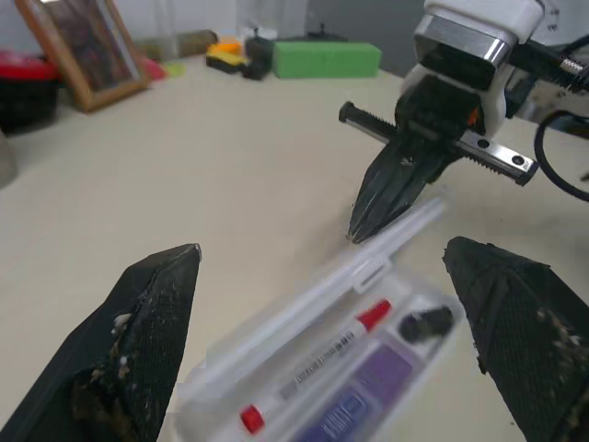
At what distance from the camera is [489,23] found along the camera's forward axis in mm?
152

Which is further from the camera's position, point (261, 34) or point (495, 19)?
point (261, 34)

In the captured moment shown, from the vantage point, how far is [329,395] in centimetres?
22.9

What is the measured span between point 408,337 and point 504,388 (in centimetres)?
20.0

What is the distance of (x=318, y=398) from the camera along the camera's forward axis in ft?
0.745

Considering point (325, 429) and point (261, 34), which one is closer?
point (325, 429)

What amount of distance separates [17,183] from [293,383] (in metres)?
0.348

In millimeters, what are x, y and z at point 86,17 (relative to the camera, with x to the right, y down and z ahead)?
(-293, -289, 504)

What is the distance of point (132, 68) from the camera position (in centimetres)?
56.7

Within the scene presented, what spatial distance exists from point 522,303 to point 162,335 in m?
0.072

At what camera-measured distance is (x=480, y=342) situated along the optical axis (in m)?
0.085

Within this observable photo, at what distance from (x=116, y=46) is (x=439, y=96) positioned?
0.523 meters

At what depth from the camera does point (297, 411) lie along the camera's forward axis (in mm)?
221

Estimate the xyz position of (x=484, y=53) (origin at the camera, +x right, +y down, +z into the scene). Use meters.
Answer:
(0.081, -0.072, 0.153)

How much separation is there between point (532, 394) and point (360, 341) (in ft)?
0.654

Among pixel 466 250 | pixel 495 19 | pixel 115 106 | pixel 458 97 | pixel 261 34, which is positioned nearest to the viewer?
pixel 466 250

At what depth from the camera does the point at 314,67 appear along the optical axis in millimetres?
691

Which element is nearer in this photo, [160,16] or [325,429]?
[325,429]

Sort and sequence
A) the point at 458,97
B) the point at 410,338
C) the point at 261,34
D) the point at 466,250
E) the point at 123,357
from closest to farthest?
the point at 123,357 → the point at 466,250 → the point at 458,97 → the point at 410,338 → the point at 261,34

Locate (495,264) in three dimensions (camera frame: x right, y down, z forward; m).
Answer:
(0.044, 0.009, 0.079)

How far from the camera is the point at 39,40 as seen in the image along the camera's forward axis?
0.465 metres

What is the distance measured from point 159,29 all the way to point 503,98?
0.597m

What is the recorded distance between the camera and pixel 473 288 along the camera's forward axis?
8.8 centimetres
